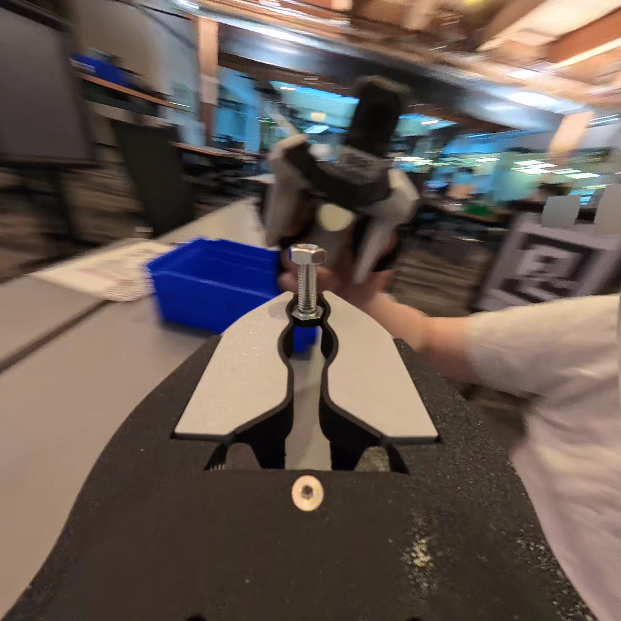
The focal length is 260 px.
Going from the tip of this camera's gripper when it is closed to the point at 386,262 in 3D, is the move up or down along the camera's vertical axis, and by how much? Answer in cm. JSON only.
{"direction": "up", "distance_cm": 2.8}

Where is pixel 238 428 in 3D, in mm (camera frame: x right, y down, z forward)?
(-18, 29, 64)

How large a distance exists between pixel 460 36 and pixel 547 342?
625.4 centimetres

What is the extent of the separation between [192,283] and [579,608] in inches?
16.90

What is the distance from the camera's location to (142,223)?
2793 mm

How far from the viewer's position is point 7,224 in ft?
7.316

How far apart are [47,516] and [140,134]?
1285 millimetres

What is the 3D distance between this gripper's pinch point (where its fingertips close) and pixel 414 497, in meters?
0.106

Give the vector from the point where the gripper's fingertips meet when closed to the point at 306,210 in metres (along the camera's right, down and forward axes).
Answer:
(-0.002, -0.064, 0.043)

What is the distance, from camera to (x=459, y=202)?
4.757 m

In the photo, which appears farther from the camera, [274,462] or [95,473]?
[274,462]

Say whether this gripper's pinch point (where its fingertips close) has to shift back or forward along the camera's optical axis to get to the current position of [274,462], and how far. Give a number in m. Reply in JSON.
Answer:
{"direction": "forward", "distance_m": 0.143}

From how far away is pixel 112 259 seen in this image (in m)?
0.600

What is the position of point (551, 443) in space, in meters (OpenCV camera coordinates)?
(0.263, 0.145, 0.284)

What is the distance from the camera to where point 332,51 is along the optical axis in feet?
15.148

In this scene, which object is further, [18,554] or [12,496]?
[12,496]

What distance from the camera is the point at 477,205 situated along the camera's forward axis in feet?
13.341

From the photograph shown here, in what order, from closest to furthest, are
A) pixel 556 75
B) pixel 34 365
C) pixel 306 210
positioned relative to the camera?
pixel 306 210 → pixel 34 365 → pixel 556 75

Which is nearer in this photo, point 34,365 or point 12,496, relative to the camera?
point 12,496

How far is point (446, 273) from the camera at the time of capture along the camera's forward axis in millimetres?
3615

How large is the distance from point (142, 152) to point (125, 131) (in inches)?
3.56

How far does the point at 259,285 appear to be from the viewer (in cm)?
61.0

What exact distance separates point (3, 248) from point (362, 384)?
2.920 metres

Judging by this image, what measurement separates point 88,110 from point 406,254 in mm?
3948

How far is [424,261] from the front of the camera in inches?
154.50

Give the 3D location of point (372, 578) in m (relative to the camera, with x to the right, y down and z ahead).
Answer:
(0.010, 0.041, 0.040)

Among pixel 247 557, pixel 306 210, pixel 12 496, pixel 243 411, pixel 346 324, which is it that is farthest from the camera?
pixel 12 496
